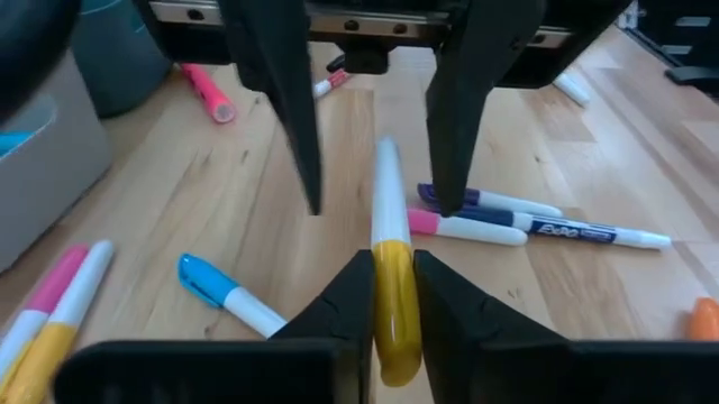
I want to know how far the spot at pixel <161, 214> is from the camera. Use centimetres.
about 22.3 centimetres

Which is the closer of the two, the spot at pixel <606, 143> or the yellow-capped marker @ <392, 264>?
the yellow-capped marker @ <392, 264>

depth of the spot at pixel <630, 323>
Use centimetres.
about 18.0 centimetres

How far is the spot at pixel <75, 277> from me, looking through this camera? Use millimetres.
about 181 millimetres

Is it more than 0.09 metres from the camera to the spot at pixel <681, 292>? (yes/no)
yes

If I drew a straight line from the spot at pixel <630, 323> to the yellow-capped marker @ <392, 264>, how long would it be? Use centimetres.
about 15.6 centimetres

